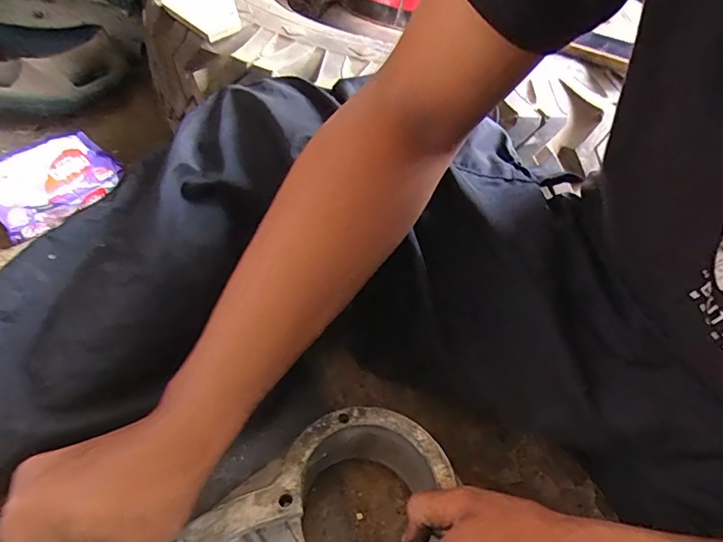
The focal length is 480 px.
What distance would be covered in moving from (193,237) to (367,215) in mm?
156

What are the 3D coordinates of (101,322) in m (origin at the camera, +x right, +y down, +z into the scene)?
(-0.183, 0.036, 0.327)

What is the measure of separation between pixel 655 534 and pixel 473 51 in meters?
0.296

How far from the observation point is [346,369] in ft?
1.530

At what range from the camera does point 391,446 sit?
1.235 feet

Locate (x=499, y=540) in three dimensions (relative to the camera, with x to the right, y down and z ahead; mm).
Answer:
(80, 157, 276)

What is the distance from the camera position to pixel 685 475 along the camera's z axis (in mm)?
338

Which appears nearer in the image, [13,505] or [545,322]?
[13,505]

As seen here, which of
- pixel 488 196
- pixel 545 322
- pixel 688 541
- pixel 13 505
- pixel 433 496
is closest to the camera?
pixel 13 505

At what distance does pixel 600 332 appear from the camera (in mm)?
358

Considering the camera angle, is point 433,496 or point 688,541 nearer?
point 688,541

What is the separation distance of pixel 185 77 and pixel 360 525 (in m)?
0.483

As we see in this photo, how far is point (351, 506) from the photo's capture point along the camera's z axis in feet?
1.267

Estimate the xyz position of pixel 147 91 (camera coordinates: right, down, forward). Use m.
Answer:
(-0.356, -0.297, 0.787)

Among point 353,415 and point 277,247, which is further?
point 353,415

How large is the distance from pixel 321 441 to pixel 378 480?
8.8cm

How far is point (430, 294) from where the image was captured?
387 mm

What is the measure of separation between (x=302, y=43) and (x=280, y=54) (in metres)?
0.028

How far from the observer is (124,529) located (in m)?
0.237

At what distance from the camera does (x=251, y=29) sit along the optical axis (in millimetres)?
511

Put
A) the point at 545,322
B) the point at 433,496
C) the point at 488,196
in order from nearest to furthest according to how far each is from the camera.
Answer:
the point at 433,496 → the point at 545,322 → the point at 488,196

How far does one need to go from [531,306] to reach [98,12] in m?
1.178

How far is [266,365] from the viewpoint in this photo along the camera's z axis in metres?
0.285
